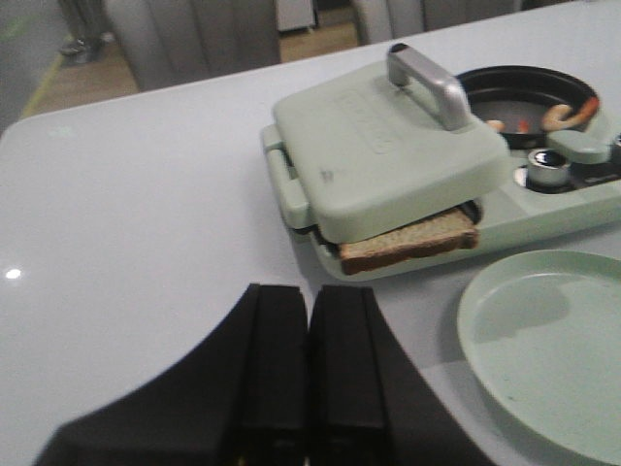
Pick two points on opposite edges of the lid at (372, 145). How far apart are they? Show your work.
Actual size: about 15.6 cm
Opposite edges: (296, 174), (469, 109)
Size in pixels = sqrt((469 - 296)^2 + (174 - 109)^2) = 185 px
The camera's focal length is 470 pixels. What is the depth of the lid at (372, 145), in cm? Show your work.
Distance = focal length * actual size / size in pixels = 470 * 15.6 / 185 = 39.6 cm
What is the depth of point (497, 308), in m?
0.393
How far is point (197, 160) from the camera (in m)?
0.659
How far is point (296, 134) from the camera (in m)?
0.475
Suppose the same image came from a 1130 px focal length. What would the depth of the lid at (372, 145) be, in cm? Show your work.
Distance = focal length * actual size / size in pixels = 1130 * 15.6 / 185 = 95.3 cm
